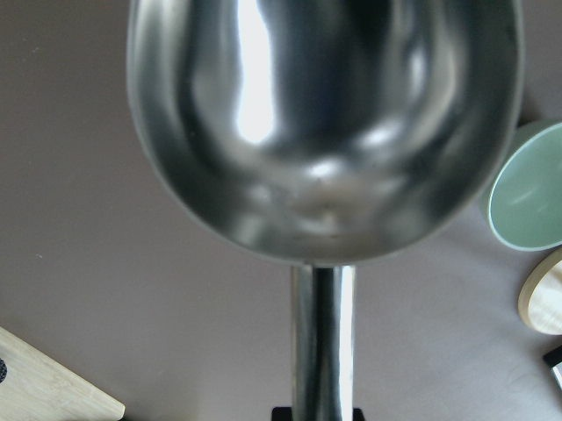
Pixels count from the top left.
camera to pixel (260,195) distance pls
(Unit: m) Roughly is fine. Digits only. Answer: 0.11
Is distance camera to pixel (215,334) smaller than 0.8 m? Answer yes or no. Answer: Yes.
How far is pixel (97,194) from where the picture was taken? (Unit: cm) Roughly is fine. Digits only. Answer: 35
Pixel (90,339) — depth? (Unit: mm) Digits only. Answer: 413
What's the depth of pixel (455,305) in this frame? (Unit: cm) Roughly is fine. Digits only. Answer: 49
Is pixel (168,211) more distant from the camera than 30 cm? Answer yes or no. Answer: Yes.
